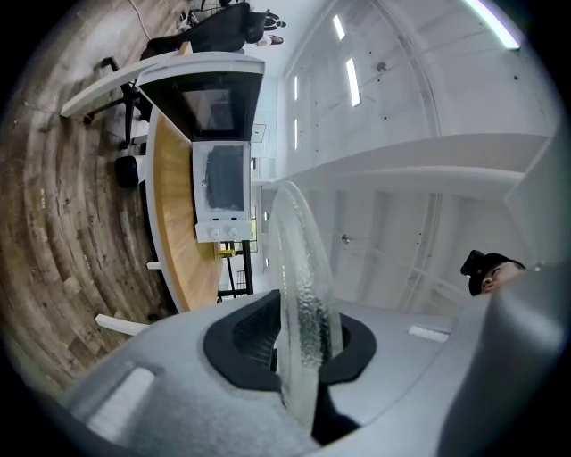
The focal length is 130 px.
Could you check if point (221, 193) is closer to the camera than 29 centimetres? Answer yes or no.
no

Could you check if point (218, 207) is closer to the camera than 20 centimetres? Answer yes or no.
no

Could you check if point (220, 249) is closer to the camera than 200 centimetres? Answer yes or no.
yes

Could you check if point (195, 302) is closer to the camera than 77 centimetres? Answer yes or no.
yes

Could you check if point (194, 267) is closer to the camera than 100 centimetres? Answer yes or no.
yes

Could you check if point (175, 179) is closer to the camera than 59 centimetres? Answer yes or no.
yes

